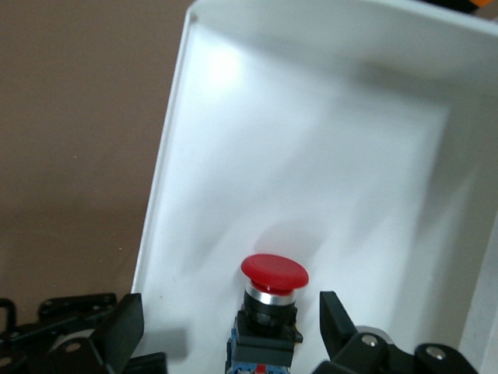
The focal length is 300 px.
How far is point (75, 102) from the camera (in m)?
0.310
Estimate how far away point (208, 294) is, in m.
0.266
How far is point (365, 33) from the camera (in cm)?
20.9
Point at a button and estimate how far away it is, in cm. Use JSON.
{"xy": [275, 275], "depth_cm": 23.0}
